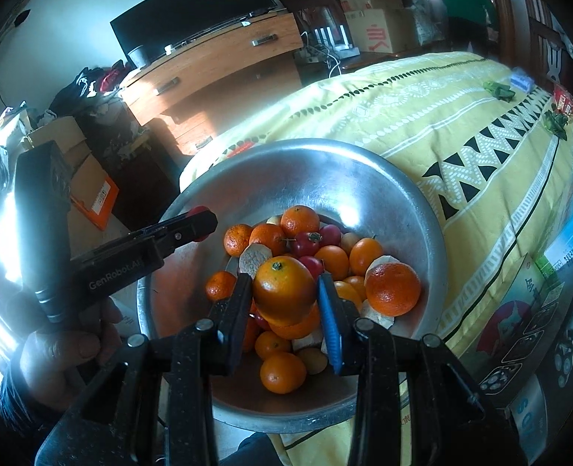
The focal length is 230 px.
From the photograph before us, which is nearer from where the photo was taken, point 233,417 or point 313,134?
point 233,417

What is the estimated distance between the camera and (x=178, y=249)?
24.4cm

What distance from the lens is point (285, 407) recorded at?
0.130m

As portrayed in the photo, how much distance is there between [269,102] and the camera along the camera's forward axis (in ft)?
3.390

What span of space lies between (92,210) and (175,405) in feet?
2.953

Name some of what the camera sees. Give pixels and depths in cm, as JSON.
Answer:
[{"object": "steel basin", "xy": [358, 164], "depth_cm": 22.4}, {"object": "orange", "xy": [284, 289], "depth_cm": 10.8}]

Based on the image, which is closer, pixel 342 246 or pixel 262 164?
pixel 342 246

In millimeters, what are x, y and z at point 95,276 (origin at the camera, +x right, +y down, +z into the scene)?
(-92, 22, 81)

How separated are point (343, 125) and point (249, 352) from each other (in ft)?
1.318

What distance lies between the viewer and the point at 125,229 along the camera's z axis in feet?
3.042

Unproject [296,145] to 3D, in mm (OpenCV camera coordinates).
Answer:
(12, -100, 252)

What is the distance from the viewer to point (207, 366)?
0.065m

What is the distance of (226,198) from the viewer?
0.275 m

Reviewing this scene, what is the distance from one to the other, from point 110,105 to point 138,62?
0.258 m

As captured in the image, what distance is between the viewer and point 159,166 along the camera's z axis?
100.5cm

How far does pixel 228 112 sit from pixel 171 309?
1036 millimetres

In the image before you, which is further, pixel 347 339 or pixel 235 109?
pixel 235 109

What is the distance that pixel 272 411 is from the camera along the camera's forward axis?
5.00 inches
